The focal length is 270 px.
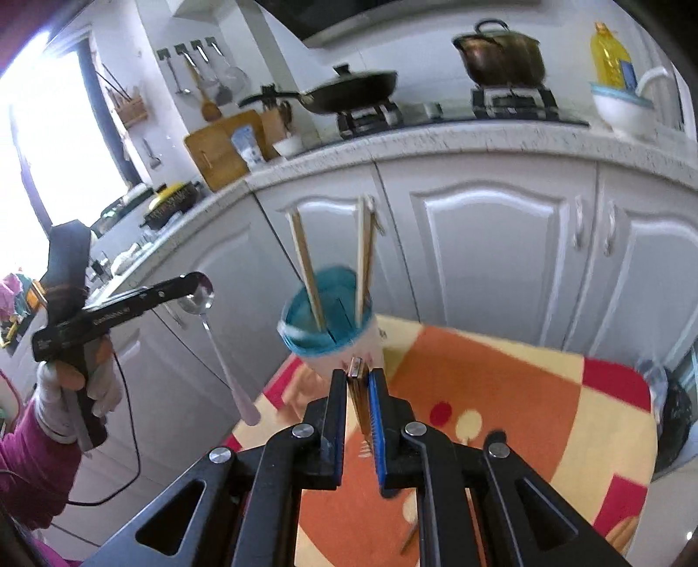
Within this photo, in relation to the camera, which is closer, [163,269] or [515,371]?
[515,371]

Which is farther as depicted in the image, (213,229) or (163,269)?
(213,229)

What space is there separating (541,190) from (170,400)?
3.399 feet

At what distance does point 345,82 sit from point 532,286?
2.237ft

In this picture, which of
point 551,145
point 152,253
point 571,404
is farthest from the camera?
point 152,253

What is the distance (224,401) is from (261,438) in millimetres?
542

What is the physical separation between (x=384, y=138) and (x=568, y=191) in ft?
1.158

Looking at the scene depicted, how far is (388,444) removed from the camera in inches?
2.82

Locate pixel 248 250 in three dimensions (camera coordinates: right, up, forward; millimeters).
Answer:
(-324, 186, 792)

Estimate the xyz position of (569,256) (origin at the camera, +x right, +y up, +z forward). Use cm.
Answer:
(43.2, 10.6, 39.7)

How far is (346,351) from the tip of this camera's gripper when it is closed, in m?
0.165

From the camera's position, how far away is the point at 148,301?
18.2cm

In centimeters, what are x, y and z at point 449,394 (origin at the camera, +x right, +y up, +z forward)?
(12.7, -10.9, 31.9)

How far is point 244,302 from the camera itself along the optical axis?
817 millimetres

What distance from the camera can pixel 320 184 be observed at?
0.611 metres

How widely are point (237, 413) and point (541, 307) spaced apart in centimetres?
98.7

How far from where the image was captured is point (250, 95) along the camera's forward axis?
880 mm

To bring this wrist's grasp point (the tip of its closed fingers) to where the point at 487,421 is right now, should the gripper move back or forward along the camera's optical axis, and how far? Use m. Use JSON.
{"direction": "forward", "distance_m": 0.143}

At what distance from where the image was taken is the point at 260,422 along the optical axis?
15.02 inches

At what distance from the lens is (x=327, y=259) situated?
32.29 inches

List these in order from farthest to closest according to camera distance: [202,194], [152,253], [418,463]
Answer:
1. [202,194]
2. [152,253]
3. [418,463]

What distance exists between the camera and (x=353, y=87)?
534 mm

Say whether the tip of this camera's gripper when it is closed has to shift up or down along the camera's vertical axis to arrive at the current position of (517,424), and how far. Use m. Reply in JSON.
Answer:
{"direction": "down", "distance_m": 0.099}

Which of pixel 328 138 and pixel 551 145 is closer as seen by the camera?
pixel 551 145

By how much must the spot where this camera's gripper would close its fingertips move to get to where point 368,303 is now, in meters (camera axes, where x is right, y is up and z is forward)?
(0.018, 0.044, 0.182)

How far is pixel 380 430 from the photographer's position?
78 mm

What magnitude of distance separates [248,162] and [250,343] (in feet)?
2.329
